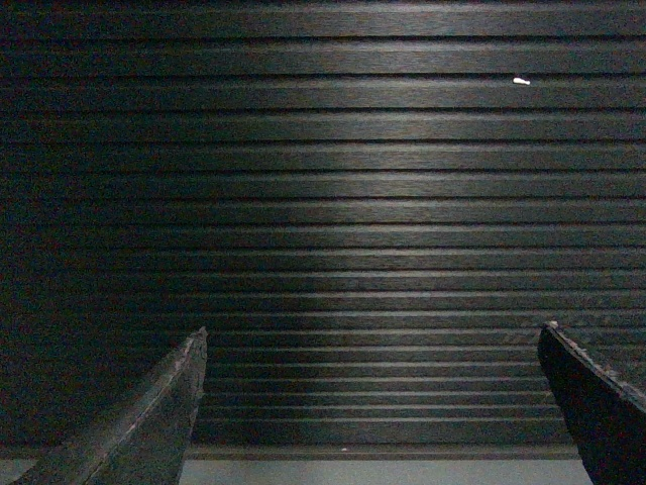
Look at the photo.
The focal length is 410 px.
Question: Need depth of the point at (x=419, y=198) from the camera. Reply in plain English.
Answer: The range from the camera to the point at (x=419, y=198) is 31.7 cm.

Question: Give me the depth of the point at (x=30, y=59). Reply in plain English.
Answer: The point at (x=30, y=59) has a depth from the camera of 26.6 cm.

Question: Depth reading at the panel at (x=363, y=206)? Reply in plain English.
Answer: The distance from the camera to the panel at (x=363, y=206) comes out to 31.7 cm.

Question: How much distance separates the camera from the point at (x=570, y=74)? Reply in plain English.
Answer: The point at (x=570, y=74) appears at a camera distance of 27.2 cm.

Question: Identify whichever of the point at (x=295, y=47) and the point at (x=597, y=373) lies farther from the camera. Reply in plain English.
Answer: Of the point at (x=295, y=47) and the point at (x=597, y=373), the one farther from the camera is the point at (x=295, y=47).

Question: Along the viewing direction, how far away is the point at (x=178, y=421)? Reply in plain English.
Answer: The depth of the point at (x=178, y=421) is 8.4 cm.

